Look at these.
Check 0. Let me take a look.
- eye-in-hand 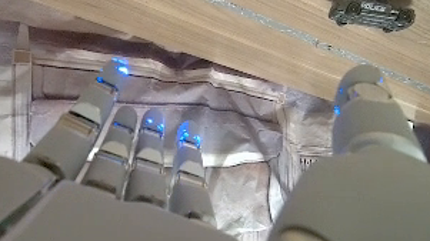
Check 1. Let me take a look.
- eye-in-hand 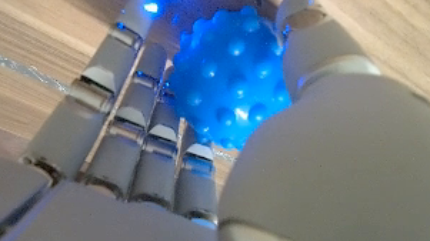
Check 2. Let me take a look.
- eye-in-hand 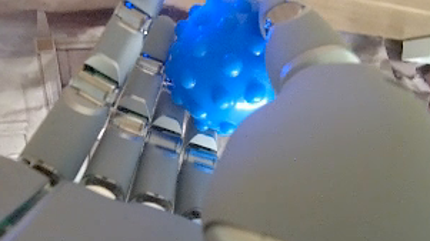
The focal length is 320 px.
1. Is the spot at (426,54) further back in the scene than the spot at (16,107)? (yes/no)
Yes
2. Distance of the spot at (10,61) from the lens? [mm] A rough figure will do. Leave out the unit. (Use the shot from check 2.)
444
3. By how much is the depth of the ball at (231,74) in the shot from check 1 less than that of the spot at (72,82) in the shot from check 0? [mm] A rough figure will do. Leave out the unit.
378
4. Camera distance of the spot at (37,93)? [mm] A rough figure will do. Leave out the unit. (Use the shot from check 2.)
451
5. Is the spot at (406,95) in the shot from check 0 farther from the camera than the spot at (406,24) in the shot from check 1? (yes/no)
Yes
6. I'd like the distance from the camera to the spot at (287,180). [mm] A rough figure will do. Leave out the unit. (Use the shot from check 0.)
803
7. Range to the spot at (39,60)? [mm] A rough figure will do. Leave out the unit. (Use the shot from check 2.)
459
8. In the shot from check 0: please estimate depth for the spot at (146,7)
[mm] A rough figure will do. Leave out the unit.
456
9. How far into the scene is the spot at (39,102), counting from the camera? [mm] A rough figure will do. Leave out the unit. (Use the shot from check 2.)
451
